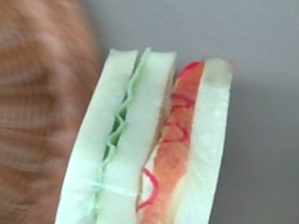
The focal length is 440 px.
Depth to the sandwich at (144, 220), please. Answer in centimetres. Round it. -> 12 centimetres.
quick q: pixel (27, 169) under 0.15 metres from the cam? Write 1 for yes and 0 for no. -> 0
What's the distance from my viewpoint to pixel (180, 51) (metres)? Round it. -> 0.29 metres.
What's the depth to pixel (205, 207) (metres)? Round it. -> 0.13 metres.
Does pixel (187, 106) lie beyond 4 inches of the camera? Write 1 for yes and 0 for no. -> 1
